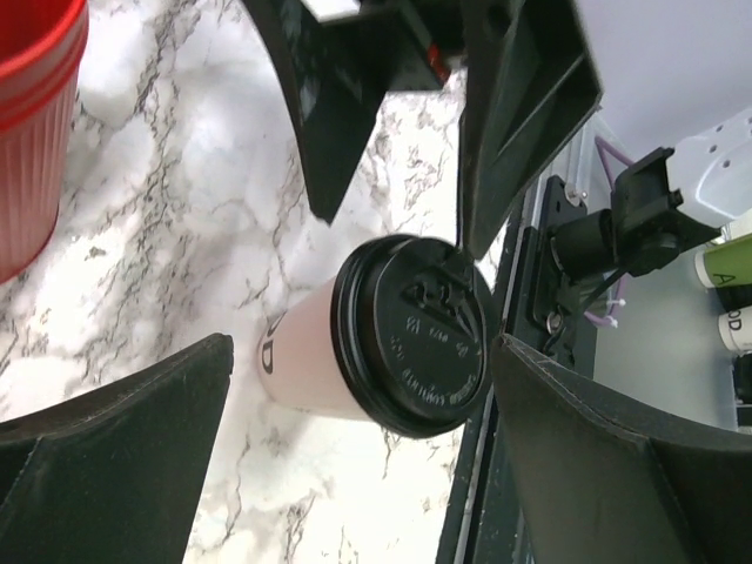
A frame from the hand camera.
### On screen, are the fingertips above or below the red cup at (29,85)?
below

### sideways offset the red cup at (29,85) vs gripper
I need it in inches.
2.9 left

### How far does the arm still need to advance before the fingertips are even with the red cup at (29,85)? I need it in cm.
2.3

